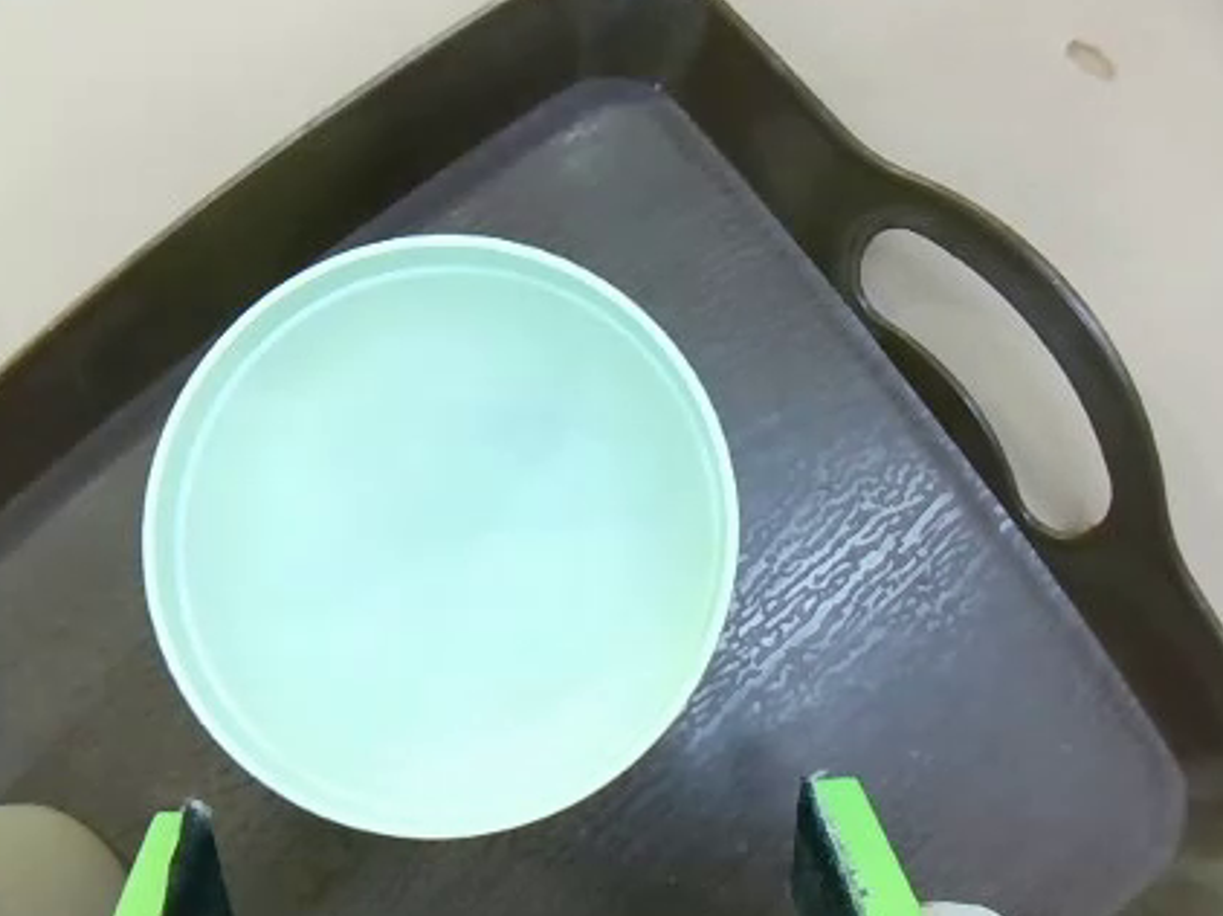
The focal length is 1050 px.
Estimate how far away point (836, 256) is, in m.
0.25
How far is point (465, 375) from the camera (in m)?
0.20
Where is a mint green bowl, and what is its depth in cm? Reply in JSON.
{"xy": [444, 491], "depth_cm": 20.5}
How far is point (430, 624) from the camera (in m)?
0.20
